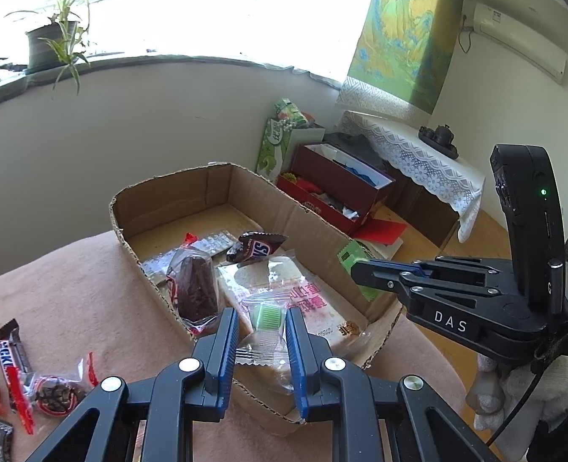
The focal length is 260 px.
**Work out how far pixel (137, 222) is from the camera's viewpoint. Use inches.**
10.1 in.

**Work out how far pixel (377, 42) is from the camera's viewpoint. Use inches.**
34.9 in.

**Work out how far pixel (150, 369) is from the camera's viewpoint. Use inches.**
6.4 in.

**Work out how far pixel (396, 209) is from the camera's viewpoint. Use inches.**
54.3 in.

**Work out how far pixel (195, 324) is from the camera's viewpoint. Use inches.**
6.3 in.

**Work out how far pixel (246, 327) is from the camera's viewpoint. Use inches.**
6.8 in.

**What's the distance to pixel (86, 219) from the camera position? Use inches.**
22.1 in.

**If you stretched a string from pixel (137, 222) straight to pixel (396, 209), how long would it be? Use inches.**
54.5 in.

